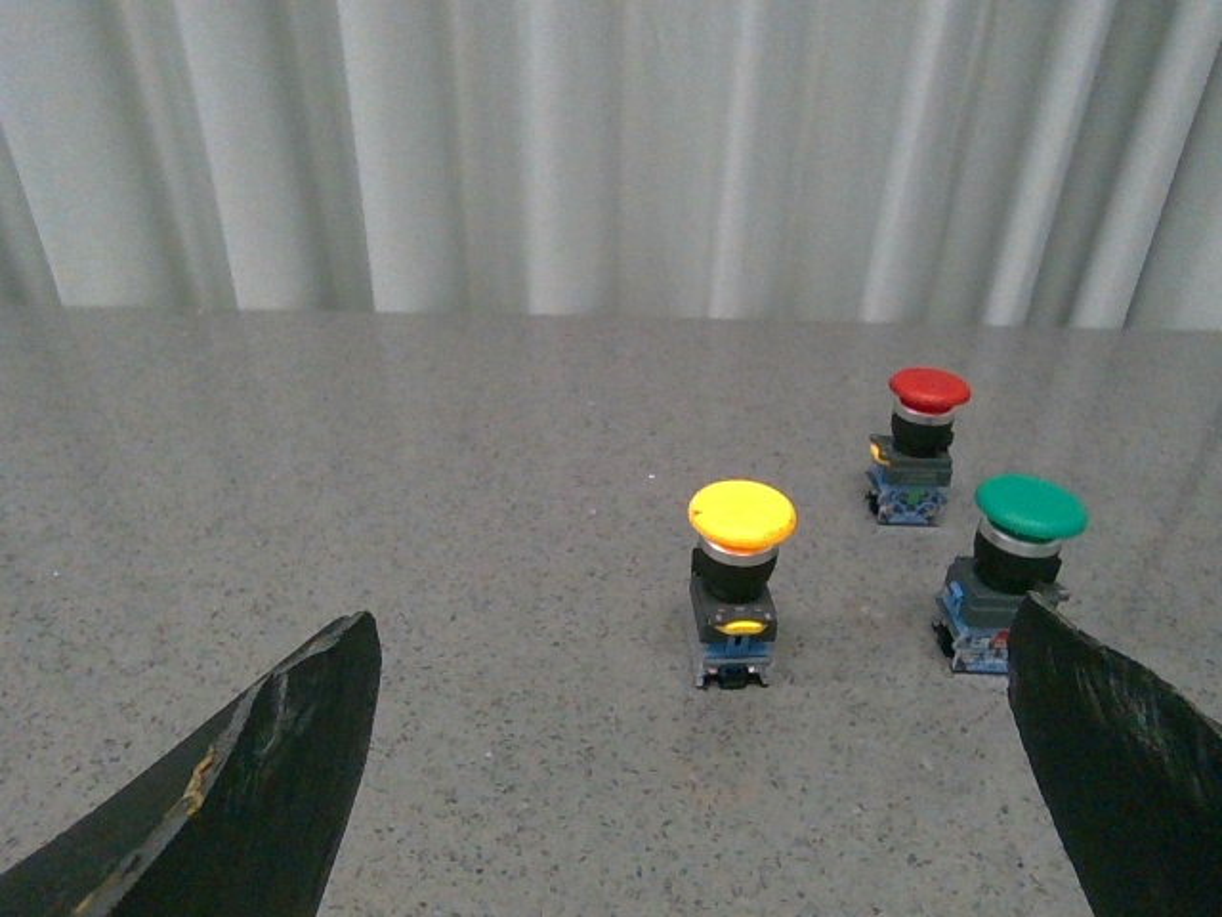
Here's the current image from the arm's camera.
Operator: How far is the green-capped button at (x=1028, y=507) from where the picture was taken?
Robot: It's about 0.284 meters away.
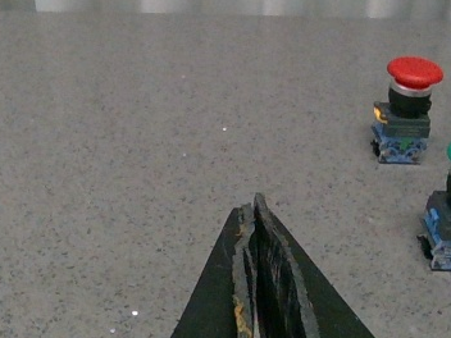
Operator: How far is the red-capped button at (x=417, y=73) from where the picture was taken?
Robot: It's about 0.353 meters away.
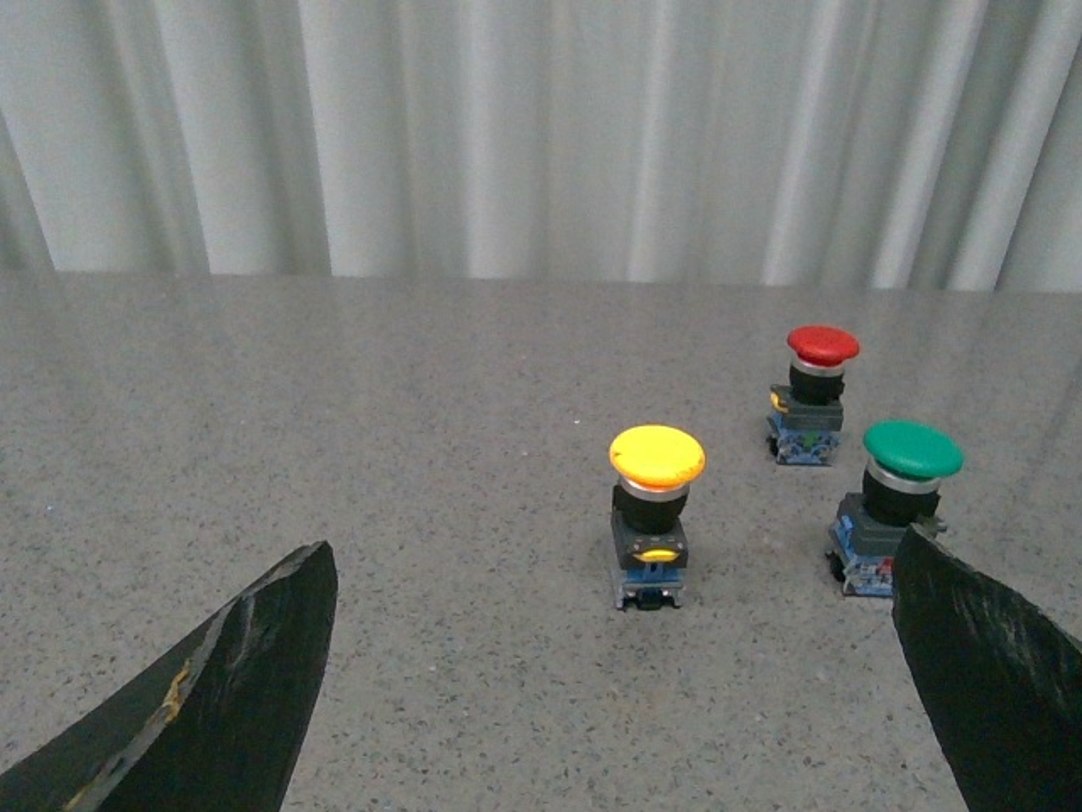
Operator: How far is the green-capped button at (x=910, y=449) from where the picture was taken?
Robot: It's about 0.283 meters away.
